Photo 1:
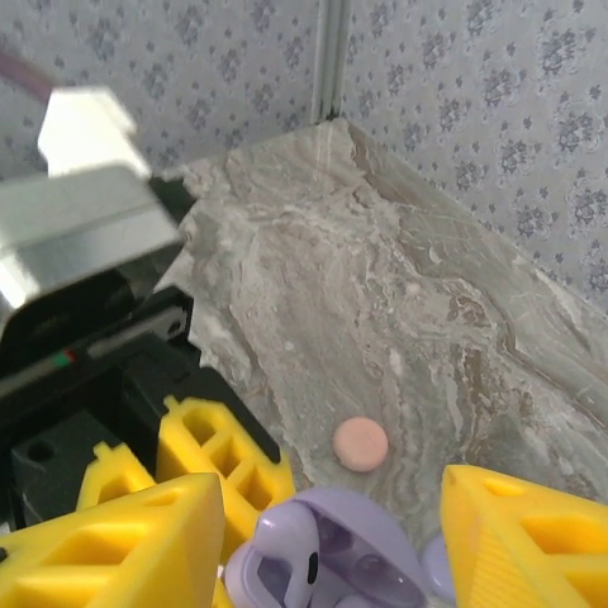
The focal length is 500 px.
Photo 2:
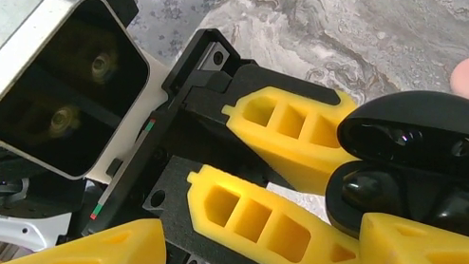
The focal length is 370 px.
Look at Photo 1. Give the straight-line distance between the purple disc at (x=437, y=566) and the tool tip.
about 34.2 centimeters

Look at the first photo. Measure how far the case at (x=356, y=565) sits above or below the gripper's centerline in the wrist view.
4.7 centimeters down

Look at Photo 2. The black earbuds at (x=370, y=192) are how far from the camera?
about 9.6 centimeters

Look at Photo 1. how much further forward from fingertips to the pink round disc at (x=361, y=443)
about 27.6 centimeters

